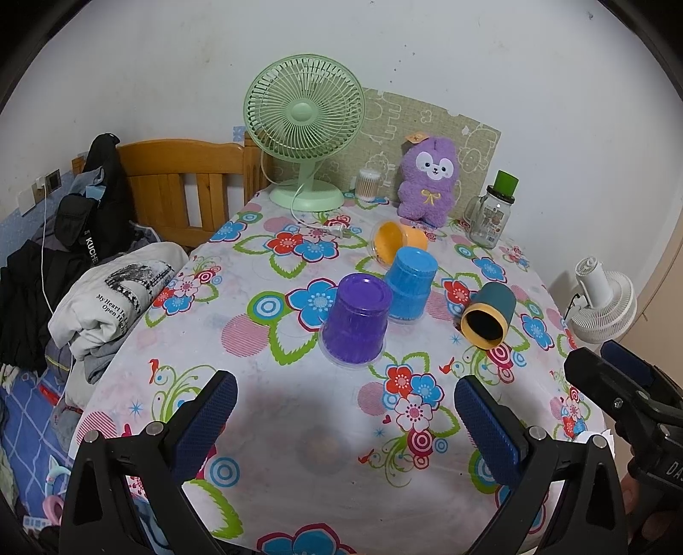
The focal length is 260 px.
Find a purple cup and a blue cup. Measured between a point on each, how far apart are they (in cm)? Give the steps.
Purple cup: pixel (357, 322), depth ~ 24.0 cm
Blue cup: pixel (409, 284), depth ~ 30.1 cm
Gap in the image plane ~ 7.4 cm
Depth gap = 30.1 - 24.0 = 6.1 cm
Total distance = sqrt(gap in the image plane**2 + depth gap**2) = sqrt(7.4**2 + 6.1**2) = 9.6 cm
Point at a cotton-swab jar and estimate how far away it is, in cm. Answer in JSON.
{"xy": [369, 184], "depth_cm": 60.1}
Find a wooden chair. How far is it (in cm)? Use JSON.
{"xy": [184, 183], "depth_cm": 66.1}
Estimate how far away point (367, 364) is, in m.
0.282
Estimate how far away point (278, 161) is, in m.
0.626
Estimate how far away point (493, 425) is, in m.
0.074
